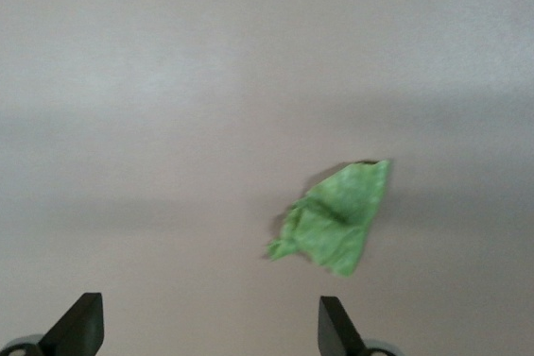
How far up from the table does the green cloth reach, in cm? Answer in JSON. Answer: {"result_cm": 1.9}
